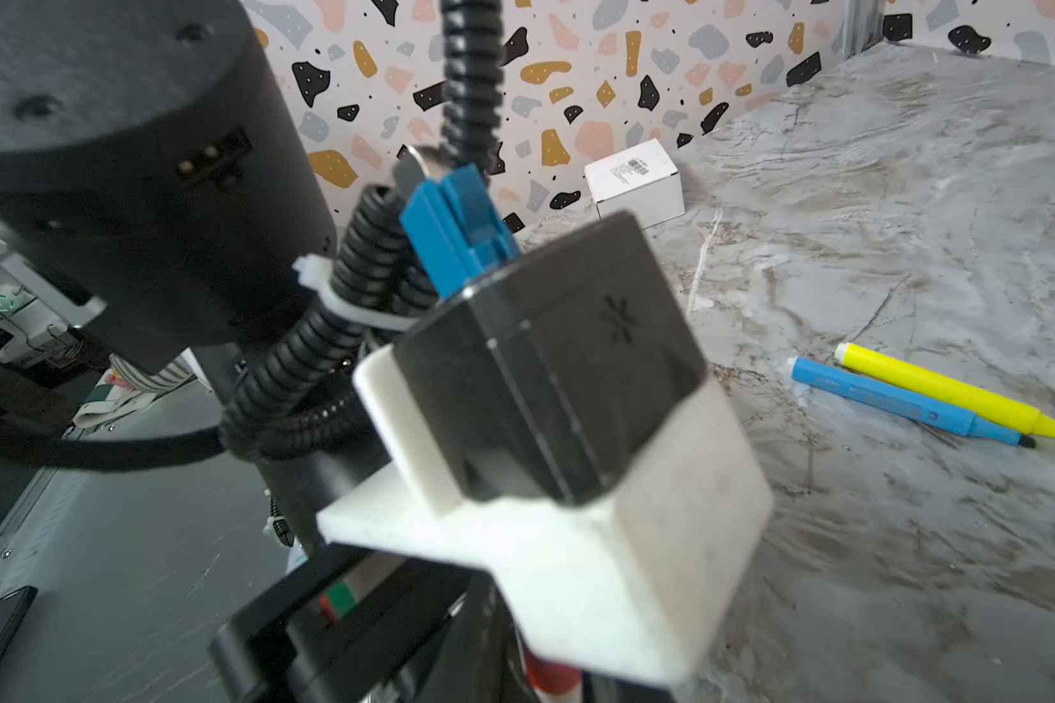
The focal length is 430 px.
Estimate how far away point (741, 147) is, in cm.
52.8
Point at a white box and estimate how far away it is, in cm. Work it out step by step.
Pixel: (636, 178)
Opposite edges: (595, 203), (678, 172)
Size in the image = √((678 − 595)² + (203 − 172)²) = 89 px
Physical size ≈ 9.1 cm
Distance = focal length × physical size ÷ size in the image = 430 × 9.1 ÷ 89 = 44.0 cm
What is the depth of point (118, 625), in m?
0.368
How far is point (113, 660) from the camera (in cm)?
34.6
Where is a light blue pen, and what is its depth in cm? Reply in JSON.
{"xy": [871, 391], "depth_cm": 27.3}
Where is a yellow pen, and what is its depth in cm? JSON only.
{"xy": [995, 407], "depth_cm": 24.4}
